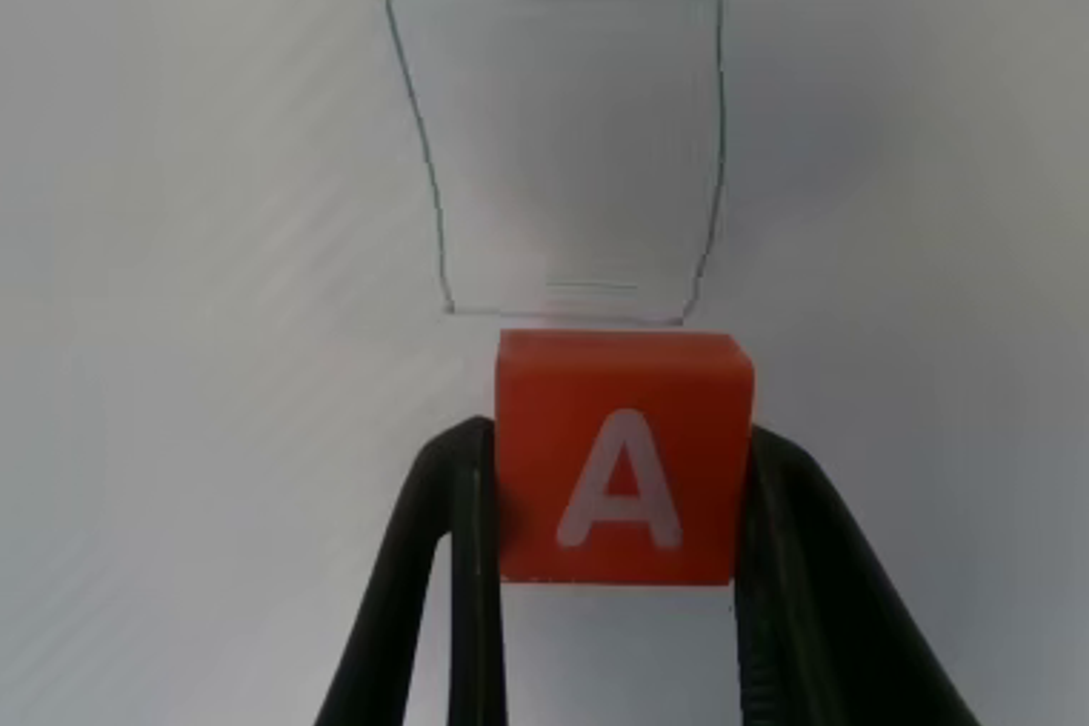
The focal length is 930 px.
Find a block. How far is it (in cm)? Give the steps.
Position in the image: (618, 398)
Endpoints: (624, 332), (624, 581)
Size in the image = 581 - 332 = 249 px
Actual size ≈ 3.0 cm
Distance = focal length * actual size / size in the image = 930 * 3.0 / 249 = 11.2 cm
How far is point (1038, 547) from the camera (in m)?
0.172
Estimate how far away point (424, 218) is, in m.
0.147
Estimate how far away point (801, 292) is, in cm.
15.2
